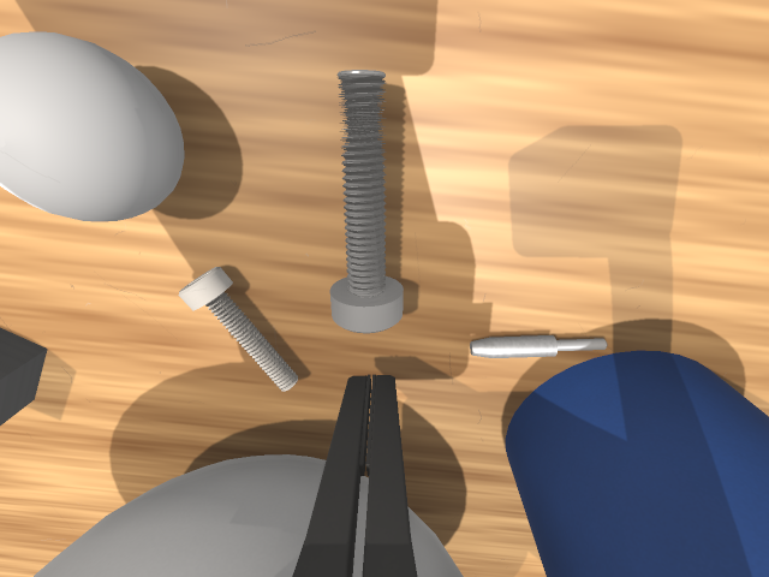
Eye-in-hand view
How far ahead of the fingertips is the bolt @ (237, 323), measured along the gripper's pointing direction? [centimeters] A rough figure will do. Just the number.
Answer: 1
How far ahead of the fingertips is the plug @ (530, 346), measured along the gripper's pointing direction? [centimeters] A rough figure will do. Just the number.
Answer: 1
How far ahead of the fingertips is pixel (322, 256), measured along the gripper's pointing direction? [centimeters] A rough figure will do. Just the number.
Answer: 2
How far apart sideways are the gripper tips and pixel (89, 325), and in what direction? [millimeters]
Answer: left: 109
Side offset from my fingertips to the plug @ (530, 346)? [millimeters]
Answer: right: 55
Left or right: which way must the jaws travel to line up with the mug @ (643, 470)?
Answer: right
